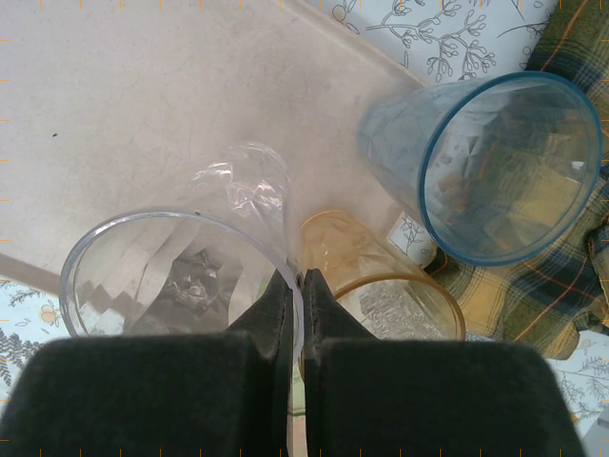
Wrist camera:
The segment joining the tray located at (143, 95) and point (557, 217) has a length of 25.6 centimetres.
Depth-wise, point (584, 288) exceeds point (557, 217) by 15.0 centimetres.
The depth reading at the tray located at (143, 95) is 25.3 centimetres.
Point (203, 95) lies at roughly 25.8 centimetres from the camera.
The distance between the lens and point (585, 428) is 43.6 centimetres.
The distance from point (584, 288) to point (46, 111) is 44.3 centimetres.
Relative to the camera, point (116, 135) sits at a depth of 26.0 centimetres.
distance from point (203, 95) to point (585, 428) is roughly 54.6 centimetres
